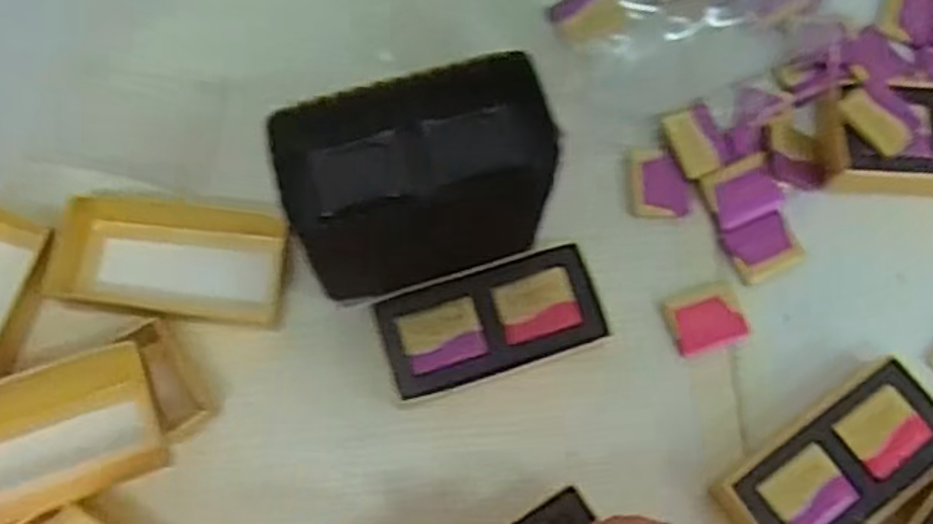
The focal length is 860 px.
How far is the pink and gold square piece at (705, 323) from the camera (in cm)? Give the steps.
Opposite edges: (668, 329), (740, 305)
Physical span: about 4.1 cm
Apparent span = sqrt((740 - 668)^2 + (329 - 305)^2) = 76 px
Depth = focal length * physical span / apparent span = 860 * 4.1 / 76 = 46.4 cm
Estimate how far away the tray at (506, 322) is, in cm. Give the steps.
Opposite edges: (385, 355), (595, 289)
Physical span: about 11.5 cm
Apparent span = sqrt((595 - 385)^2 + (355 - 289)^2) = 220 px
Depth = focal length * physical span / apparent span = 860 * 11.5 / 220 = 45.0 cm
